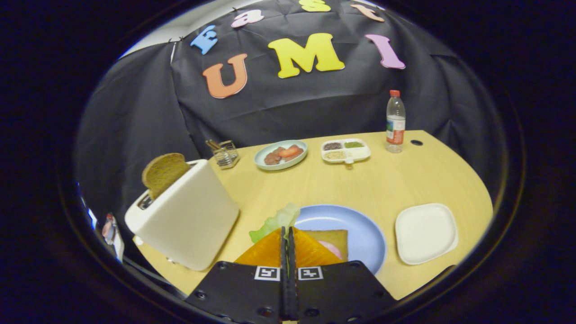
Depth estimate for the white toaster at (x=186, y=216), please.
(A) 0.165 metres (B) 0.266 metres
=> (A)
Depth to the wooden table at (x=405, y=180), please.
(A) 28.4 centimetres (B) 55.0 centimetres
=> (A)
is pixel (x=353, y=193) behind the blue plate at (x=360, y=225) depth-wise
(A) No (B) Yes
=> (B)
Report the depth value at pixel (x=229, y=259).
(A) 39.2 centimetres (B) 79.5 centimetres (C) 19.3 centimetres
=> (C)
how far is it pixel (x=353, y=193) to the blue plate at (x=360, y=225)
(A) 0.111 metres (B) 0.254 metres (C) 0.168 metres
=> (A)
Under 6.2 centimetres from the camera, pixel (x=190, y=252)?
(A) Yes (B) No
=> (B)
